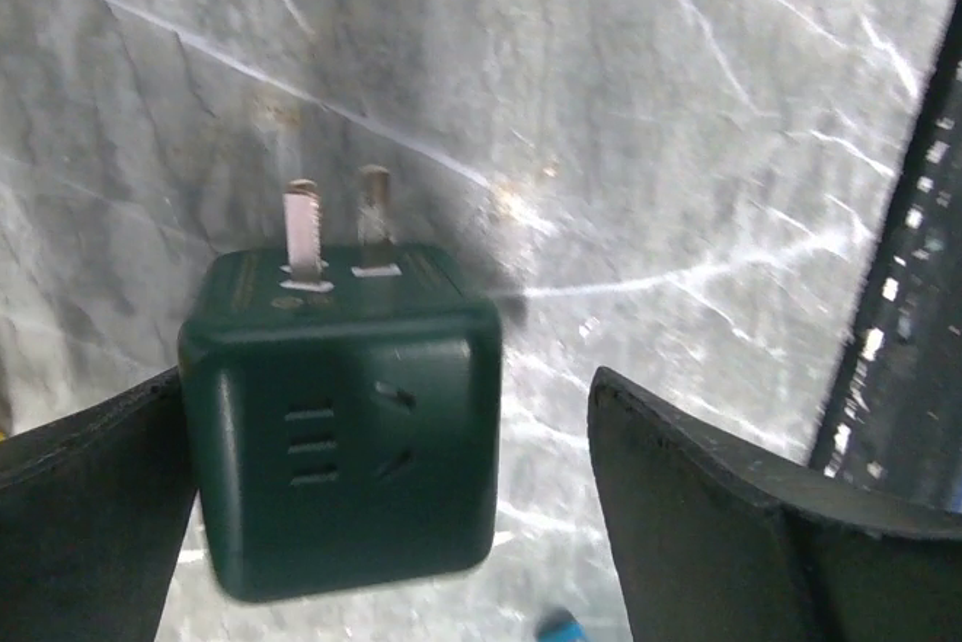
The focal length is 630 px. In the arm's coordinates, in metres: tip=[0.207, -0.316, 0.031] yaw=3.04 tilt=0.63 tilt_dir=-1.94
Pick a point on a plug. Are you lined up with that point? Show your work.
Plug: pixel (338, 415)
Going straight down, the gripper lands at: (400, 375)
Error right in the image: about -0.016 m
Error up in the image: about 0.009 m (measured parallel to the ground, though from here the point appears below the landing spot)
Image right, in the arm's axes = (cos(yaw), sin(yaw)) = (cos(3.04), sin(3.04)) = (-0.995, 0.101)
Image up, in the arm's axes = (-sin(yaw), cos(yaw)) = (-0.101, -0.995)
Move = error right * image right + error up * image up = -0.016 * (-0.995, 0.101) + 0.009 * (-0.101, -0.995) = (0.015, -0.011) m
Target = tip + move = (0.207, -0.316) + (0.015, -0.011) = (0.222, -0.327) m
Length of the move = sqrt(0.015^2 + (-0.011)^2) = 0.019 m
Lined up (within 0.02 m)? 0.019 < 0.02, so yes
